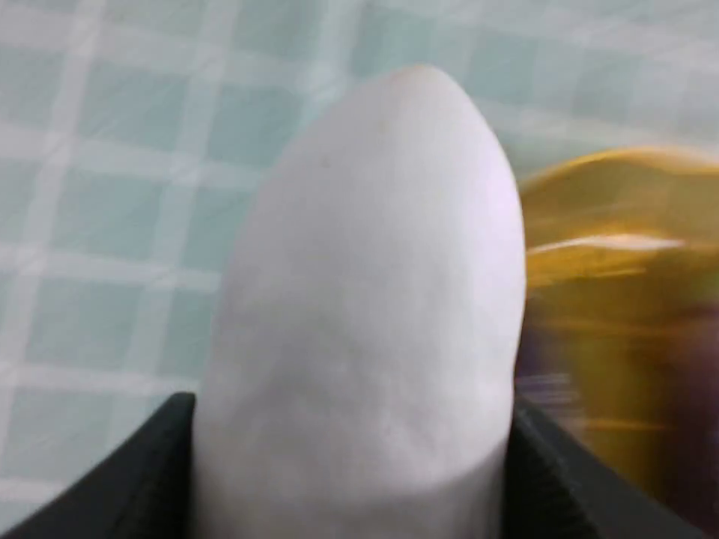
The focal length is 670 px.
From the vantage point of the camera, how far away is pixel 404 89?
0.116 meters

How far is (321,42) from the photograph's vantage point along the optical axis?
274 millimetres

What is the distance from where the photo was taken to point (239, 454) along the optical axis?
0.095m

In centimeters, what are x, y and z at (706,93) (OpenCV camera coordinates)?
(15.4, -7.8, 30.9)

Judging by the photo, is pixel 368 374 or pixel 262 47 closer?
pixel 368 374

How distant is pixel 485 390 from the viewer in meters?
0.099

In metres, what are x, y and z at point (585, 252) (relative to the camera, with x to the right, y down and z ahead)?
(0.089, -0.007, 0.272)

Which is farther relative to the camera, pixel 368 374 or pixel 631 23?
pixel 631 23

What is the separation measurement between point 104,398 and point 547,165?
8.06 inches

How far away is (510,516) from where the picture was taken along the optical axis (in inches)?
4.09

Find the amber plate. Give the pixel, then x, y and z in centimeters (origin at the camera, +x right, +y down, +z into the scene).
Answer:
(630, 186), at (10.1, -3.1, 25.9)

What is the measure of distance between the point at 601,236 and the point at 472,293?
0.614ft

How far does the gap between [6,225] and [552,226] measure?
206 millimetres

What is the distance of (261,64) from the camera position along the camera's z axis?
269mm

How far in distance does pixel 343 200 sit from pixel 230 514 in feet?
0.158

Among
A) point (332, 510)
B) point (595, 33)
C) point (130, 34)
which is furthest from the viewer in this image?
point (595, 33)

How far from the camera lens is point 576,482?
0.085m

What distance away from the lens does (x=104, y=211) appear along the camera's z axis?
0.844 feet
